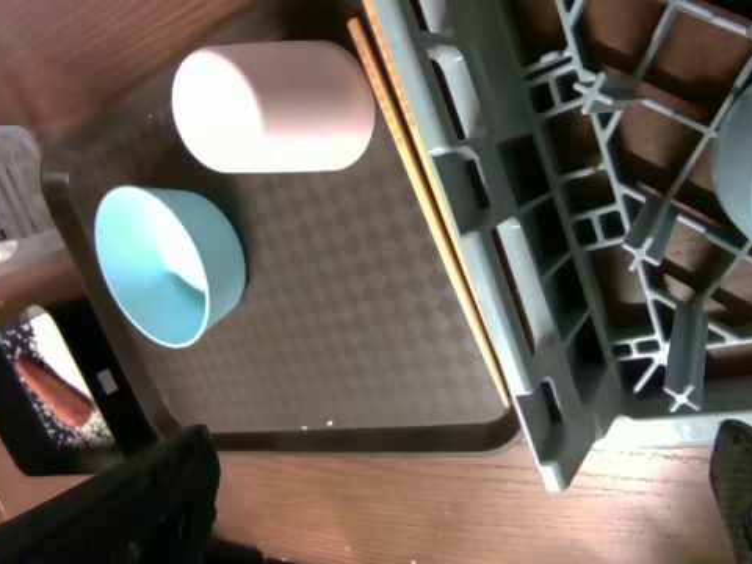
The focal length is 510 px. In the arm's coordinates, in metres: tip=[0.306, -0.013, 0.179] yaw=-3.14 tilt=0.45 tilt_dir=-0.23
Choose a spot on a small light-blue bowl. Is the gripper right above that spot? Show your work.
Small light-blue bowl: at (169, 253)
Spot straight below the gripper: (608, 246)
Offset right in the image ≈ -0.341 m
Offset up in the image ≈ -0.049 m
Image right, in the arm's axes = (cos(yaw), sin(yaw)) = (cos(-3.14), sin(-3.14)) = (-1.000, -0.002)
Image up, in the arm's axes = (-sin(yaw), cos(yaw)) = (0.002, -1.000)
Move = offset right × image right + offset up × image up = -0.341 × (-1.000, -0.002) + (-0.049) × (0.002, -1.000) = (0.341, 0.050) m
Target = tip + move = (0.306, -0.013) + (0.341, 0.050) = (0.647, 0.037) m
Distance to move = √(0.341² + 0.050²) = 0.345 m
Lined up (within 0.02 m)? 0.345 ≥ 0.02, so no
